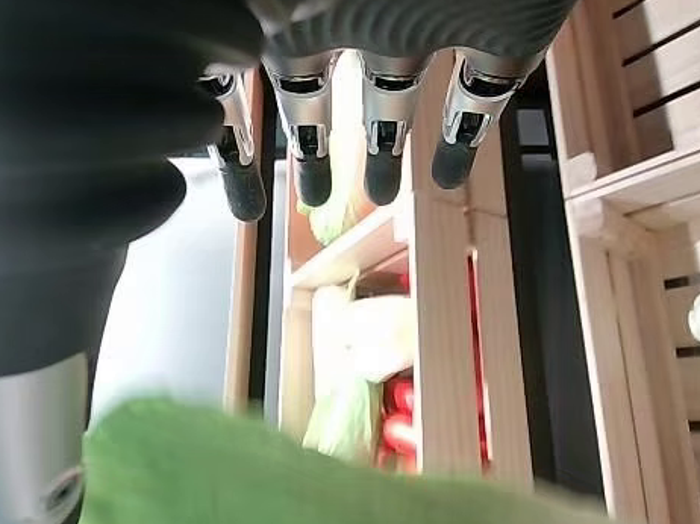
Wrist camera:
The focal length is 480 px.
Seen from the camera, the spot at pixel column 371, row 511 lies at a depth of 119 millimetres.
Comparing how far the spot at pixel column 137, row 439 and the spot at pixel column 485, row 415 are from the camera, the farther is the spot at pixel column 485, row 415.
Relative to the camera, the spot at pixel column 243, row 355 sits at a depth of 813 millimetres.
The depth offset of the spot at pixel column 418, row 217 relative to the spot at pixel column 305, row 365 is -308 millimetres.
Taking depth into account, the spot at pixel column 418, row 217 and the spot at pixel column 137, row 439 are 390 millimetres apart.
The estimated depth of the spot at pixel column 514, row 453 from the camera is 447 millimetres.
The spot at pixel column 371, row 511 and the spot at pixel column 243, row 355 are 725 millimetres apart.
